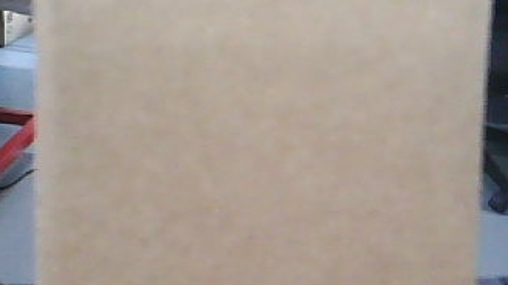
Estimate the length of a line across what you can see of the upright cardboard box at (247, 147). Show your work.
Physical size ≈ 4.6 cm
Edge pixels: (37, 147), (480, 147)
Apparent size = 480 − 37 = 443 px
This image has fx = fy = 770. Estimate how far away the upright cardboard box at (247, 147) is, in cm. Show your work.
Depth = focal length × physical size ÷ apparent size = 770 × 4.6 ÷ 443 = 8.0 cm
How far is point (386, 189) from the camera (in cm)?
8.0
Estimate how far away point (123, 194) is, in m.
0.079
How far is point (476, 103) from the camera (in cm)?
7.9
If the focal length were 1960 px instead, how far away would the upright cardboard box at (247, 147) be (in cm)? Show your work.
Depth = focal length × physical size ÷ apparent size = 1960 × 4.6 ÷ 443 = 20.4 cm
